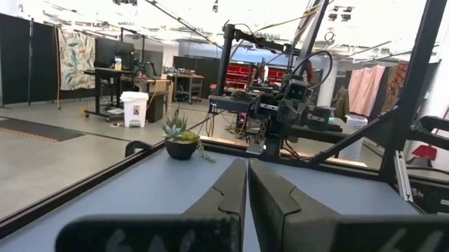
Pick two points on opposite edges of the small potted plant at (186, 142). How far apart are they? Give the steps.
Actual span ≈ 10.4 cm
Edge pixels: (169, 154), (198, 135)
Apparent span = √((198 − 169)² + (154 − 135)²) = 35 px
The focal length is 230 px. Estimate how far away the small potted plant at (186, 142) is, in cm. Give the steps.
Distance from the camera = focal length × actual span / apparent span = 230 × 10.4 / 35 = 68.3 cm
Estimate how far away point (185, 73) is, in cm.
560.6
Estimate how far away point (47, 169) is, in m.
2.335
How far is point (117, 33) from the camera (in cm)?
537.6
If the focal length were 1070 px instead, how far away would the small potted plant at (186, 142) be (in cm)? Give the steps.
Distance from the camera = focal length × actual span / apparent span = 1070 × 10.4 / 35 = 317.9 cm
